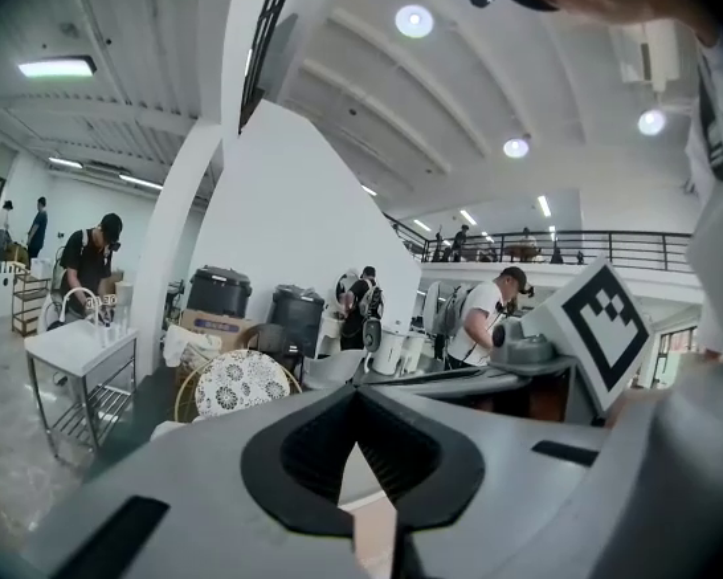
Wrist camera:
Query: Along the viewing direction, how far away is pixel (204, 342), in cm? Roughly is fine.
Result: 92cm.
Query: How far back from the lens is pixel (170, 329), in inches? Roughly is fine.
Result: 29in.
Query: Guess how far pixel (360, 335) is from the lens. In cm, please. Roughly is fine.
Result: 238cm.
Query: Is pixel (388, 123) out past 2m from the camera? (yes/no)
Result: Yes.
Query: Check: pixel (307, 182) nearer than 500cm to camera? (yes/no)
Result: Yes.
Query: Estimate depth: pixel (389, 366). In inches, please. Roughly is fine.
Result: 121in.
